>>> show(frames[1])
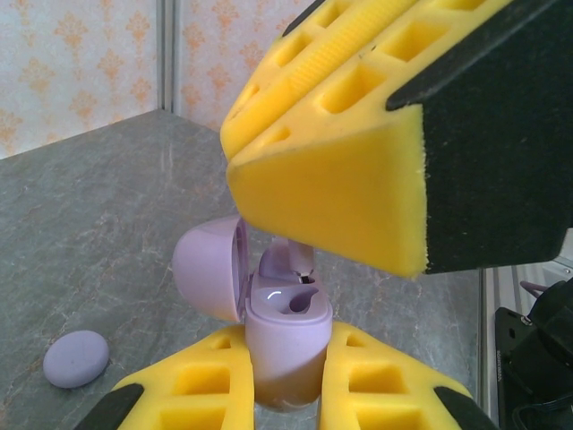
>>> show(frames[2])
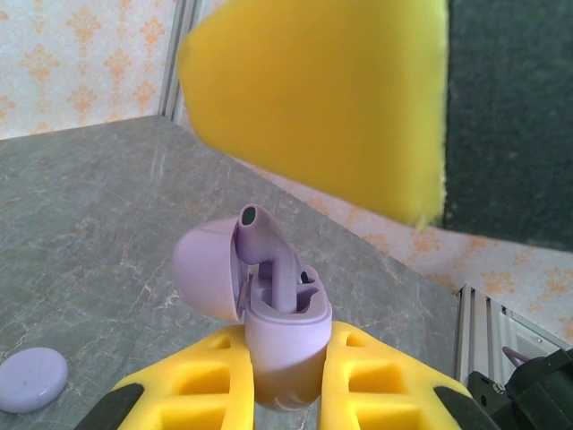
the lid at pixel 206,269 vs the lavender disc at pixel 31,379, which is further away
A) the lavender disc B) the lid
A) the lavender disc
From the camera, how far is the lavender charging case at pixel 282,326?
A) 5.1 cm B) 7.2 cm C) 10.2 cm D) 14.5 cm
B) 7.2 cm
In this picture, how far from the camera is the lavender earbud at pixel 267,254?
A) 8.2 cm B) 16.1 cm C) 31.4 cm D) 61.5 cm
A) 8.2 cm
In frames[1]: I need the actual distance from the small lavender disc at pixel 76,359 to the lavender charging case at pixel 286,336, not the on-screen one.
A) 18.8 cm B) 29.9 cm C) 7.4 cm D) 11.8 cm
B) 29.9 cm
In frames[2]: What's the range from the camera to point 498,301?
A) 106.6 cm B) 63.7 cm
B) 63.7 cm
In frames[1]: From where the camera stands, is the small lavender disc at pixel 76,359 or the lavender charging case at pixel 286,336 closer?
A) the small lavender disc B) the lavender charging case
B) the lavender charging case
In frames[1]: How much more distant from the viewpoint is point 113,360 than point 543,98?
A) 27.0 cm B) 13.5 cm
A) 27.0 cm
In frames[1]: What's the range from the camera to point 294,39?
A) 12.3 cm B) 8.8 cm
B) 8.8 cm
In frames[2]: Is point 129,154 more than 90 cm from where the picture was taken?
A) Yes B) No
B) No
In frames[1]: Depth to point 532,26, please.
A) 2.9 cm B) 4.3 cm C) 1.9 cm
B) 4.3 cm
